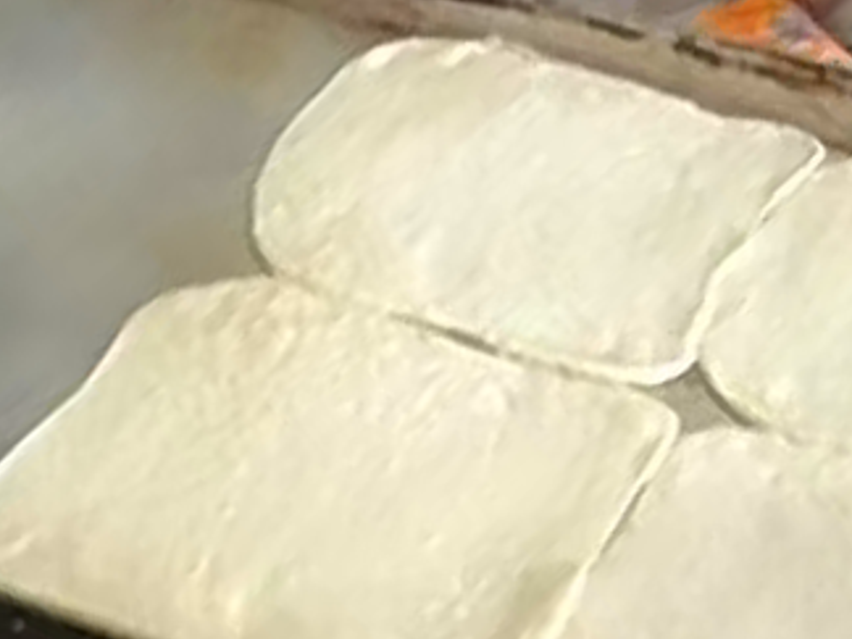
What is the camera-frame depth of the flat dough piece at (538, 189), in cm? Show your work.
Edges: (279, 133), (723, 267)
Actual size across the line of sight ≈ 18.7 cm
Size in pixels = √((723 − 279)² + (267 − 133)²) = 464 px
Focal length ≈ 1860 px
Depth = focal length × actual size / size in pixels = 1860 × 18.7 / 464 = 75.0 cm
